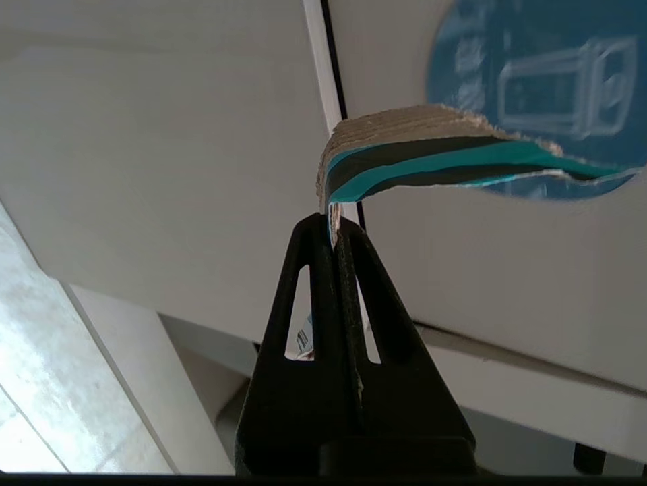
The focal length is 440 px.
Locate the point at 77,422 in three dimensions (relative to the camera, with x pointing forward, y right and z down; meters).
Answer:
(0.701, -0.416, 0.304)

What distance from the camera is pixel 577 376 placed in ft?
0.811

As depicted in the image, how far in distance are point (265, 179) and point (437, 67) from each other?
0.120 m

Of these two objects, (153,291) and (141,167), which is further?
(153,291)

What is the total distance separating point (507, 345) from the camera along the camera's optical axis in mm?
264

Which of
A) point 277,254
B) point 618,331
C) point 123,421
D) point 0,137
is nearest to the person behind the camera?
point 618,331

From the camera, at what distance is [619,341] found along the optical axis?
0.731ft

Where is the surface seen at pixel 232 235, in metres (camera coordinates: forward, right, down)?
(0.321, -0.068, -0.006)

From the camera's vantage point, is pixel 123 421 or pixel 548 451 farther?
pixel 123 421

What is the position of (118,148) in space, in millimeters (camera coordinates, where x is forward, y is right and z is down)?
(325, -158, -72)

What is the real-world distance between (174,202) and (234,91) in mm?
125

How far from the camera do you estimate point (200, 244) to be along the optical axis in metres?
0.349

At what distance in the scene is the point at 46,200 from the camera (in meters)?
0.446

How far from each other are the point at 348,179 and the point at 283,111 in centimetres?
13.4

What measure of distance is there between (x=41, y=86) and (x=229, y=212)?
0.187 meters

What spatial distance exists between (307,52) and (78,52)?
17.9 cm

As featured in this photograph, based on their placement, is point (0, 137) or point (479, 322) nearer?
point (479, 322)

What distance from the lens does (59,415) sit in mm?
673

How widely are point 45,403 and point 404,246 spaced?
674 millimetres

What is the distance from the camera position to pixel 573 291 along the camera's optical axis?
8.68 inches

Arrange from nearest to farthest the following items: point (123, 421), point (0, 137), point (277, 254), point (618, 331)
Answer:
point (618, 331)
point (277, 254)
point (0, 137)
point (123, 421)

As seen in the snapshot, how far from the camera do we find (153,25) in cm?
24.0

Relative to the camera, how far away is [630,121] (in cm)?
16.8
